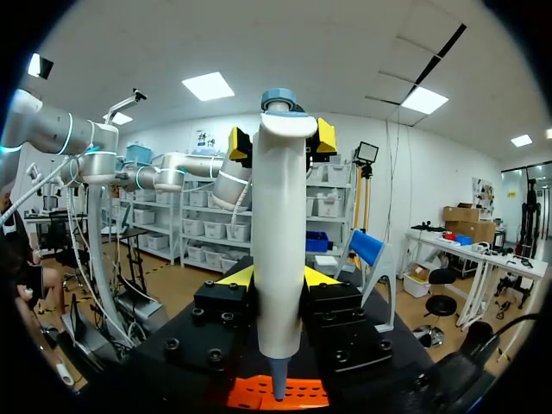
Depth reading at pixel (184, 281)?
1.97 m
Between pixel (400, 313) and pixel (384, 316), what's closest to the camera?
Pixel (384, 316)
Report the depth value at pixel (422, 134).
2.46 m
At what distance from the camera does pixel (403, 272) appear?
2.26 m
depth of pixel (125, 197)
2.71 m
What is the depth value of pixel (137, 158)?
2.63 m
